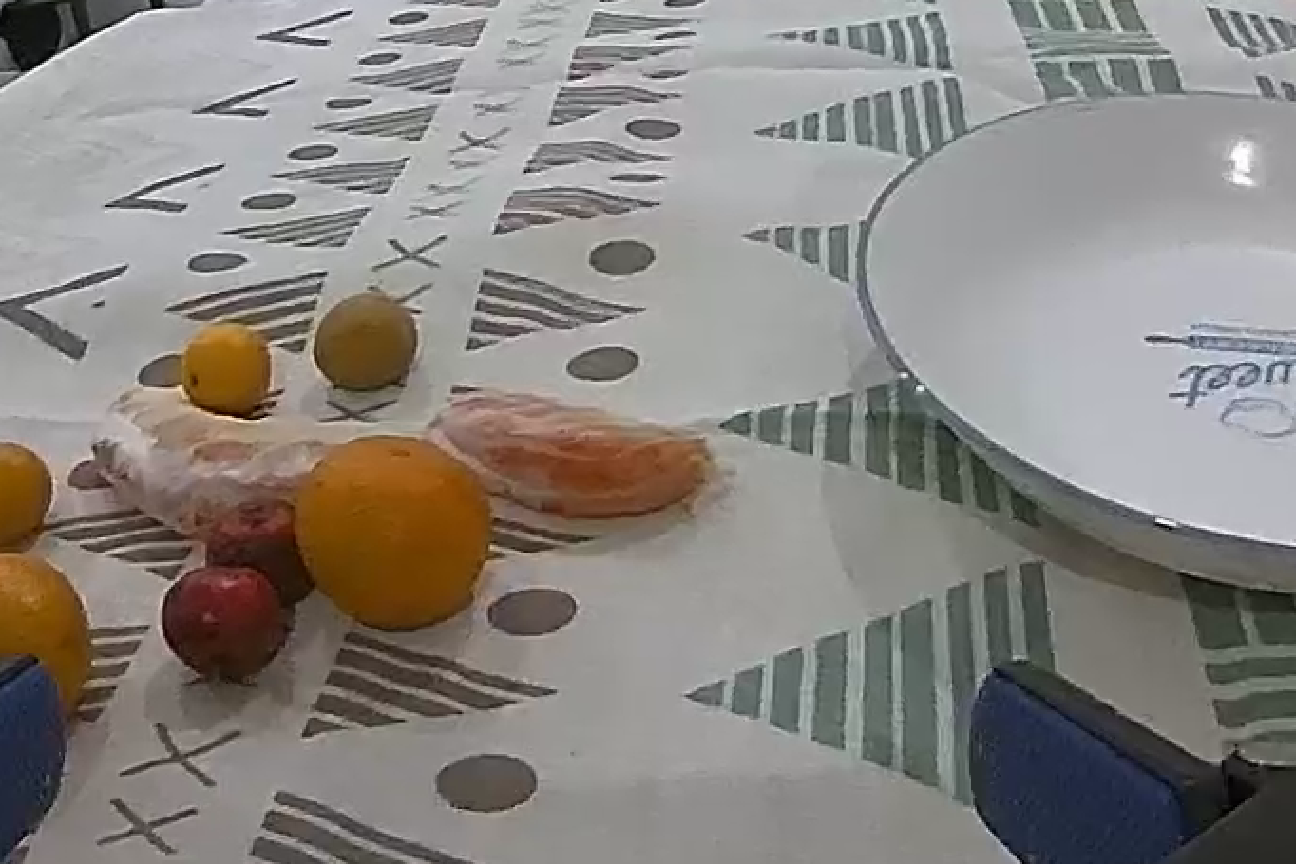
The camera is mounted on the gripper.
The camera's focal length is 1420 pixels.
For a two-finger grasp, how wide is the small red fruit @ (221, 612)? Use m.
I'd say 0.025 m.
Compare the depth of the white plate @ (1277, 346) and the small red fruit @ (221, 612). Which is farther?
The white plate is further.
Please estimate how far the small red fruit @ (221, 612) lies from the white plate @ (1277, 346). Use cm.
26.3 cm
